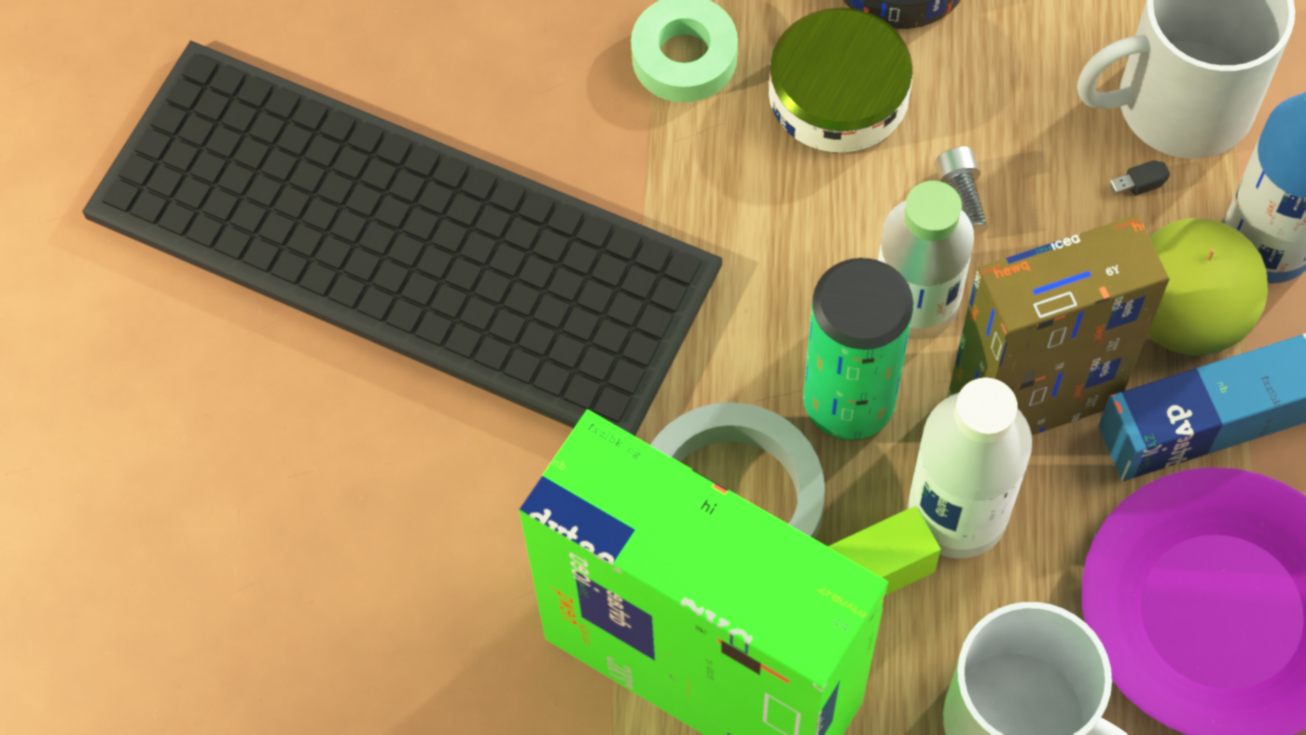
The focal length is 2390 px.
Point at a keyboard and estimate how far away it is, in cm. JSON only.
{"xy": [405, 241], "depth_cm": 139.9}
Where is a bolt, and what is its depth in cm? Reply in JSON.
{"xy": [963, 179], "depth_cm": 140.6}
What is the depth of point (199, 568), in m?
1.338
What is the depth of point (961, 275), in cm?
132.9
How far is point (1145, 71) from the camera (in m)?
1.384
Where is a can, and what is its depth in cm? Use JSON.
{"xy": [856, 347], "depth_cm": 124.1}
